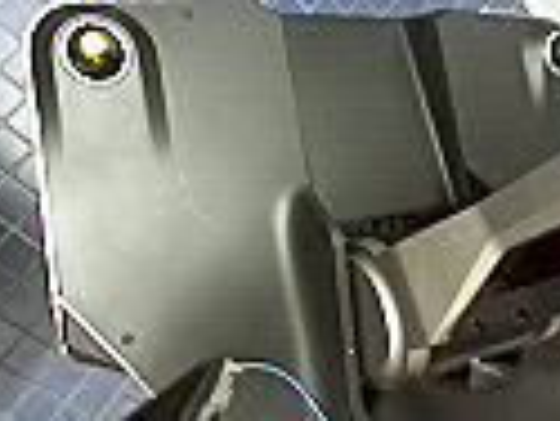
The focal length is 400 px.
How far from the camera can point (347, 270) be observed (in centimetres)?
33.8

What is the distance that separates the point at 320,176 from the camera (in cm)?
42.1

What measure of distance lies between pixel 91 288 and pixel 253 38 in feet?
0.87

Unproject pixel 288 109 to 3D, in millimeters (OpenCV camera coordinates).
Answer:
(9, -96, 386)

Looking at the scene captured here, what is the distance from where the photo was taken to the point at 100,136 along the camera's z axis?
1.071 ft

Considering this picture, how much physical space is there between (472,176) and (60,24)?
0.43 m

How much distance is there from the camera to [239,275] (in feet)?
1.14

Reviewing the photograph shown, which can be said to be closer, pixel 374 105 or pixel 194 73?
pixel 194 73

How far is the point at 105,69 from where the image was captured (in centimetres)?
32.6

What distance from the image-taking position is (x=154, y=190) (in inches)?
13.18

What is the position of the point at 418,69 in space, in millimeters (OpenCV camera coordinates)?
(167, -170, 490)

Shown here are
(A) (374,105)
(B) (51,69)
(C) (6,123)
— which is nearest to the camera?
(B) (51,69)

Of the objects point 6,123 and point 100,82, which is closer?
point 100,82

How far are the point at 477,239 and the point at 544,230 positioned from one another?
0.125 ft

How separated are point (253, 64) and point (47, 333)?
476 mm

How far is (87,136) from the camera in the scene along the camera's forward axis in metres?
0.32

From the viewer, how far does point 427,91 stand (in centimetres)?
48.3

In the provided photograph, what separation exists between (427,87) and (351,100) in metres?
0.10

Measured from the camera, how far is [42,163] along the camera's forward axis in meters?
0.31

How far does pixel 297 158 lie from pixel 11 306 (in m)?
0.46

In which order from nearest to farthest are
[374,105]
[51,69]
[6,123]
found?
1. [51,69]
2. [374,105]
3. [6,123]

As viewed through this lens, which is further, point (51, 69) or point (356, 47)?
point (356, 47)

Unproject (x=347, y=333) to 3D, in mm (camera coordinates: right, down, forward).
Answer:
(57, 104, 338)
